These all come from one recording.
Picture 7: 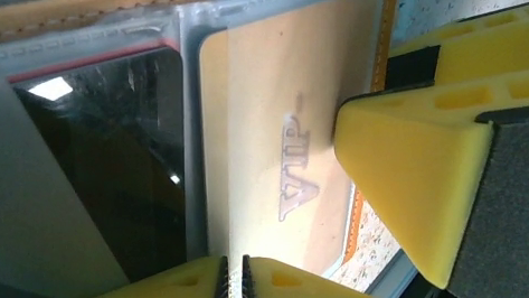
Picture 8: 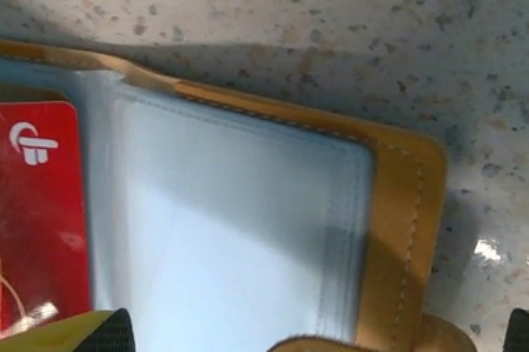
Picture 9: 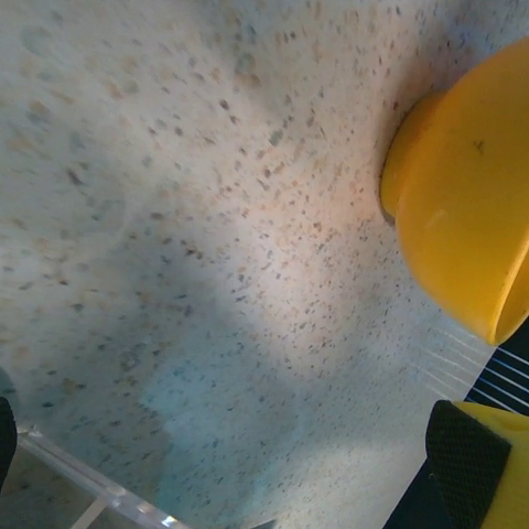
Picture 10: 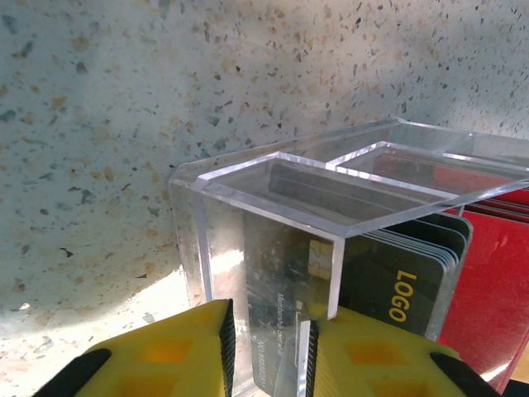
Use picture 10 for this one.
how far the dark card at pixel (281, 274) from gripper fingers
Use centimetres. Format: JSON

{"result_cm": 2.1}

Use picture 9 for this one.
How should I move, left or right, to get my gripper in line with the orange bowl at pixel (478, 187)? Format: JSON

{"result": "right"}

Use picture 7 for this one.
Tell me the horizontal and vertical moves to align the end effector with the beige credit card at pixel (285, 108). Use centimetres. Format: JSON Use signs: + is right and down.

{"right_cm": 1.1, "down_cm": -3.1}

